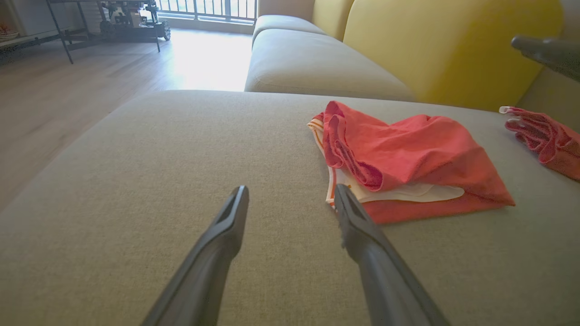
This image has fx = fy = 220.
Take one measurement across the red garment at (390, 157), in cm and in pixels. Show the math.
Physical span ≈ 17.6 cm
Edge pixels: (330, 166), (480, 146)
Apparent span = √((480 - 330)² + (166 - 146)²) = 151 px
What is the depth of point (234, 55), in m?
2.256
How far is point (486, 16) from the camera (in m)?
0.571
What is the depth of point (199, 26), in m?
3.301
